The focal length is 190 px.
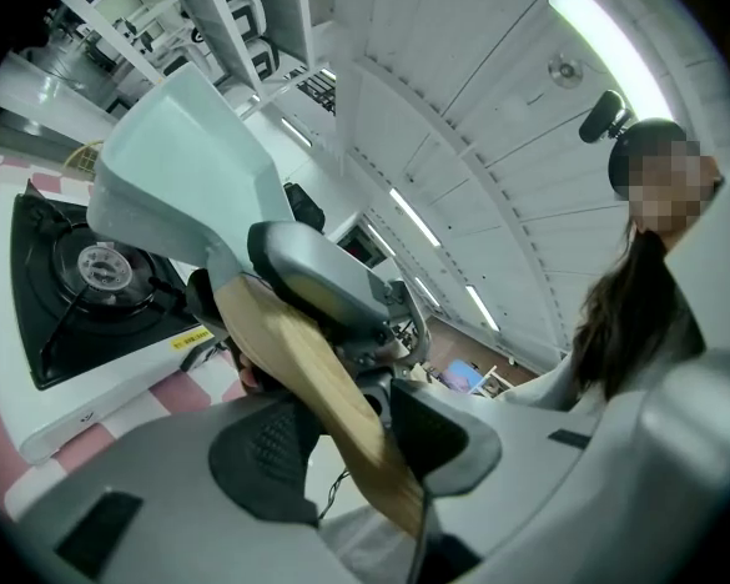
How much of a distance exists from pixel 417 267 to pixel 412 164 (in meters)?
2.77

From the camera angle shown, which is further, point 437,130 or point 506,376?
point 506,376

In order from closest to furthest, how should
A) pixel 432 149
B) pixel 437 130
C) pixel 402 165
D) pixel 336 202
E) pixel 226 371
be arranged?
pixel 226 371 → pixel 437 130 → pixel 432 149 → pixel 402 165 → pixel 336 202

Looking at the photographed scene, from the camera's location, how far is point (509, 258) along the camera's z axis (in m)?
2.37

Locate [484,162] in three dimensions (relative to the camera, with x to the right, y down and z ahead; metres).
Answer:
(1.305, -1.392, 1.617)

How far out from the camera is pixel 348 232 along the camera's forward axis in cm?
484.0

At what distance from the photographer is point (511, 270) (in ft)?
8.17

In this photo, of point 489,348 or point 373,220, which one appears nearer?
point 489,348

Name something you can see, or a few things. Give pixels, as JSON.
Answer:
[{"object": "ceiling", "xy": [483, 86]}]

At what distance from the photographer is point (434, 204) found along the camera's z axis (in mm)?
2925

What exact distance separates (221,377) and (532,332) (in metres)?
4.31

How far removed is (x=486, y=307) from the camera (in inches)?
133.69

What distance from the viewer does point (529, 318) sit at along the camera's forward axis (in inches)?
108.59

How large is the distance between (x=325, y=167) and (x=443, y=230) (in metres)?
3.17

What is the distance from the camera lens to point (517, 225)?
1.81 meters

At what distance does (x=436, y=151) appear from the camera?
2.02 m

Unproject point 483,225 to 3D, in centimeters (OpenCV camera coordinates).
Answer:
(169.8, -95.1, 238.0)

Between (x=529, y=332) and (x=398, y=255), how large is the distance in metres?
3.46
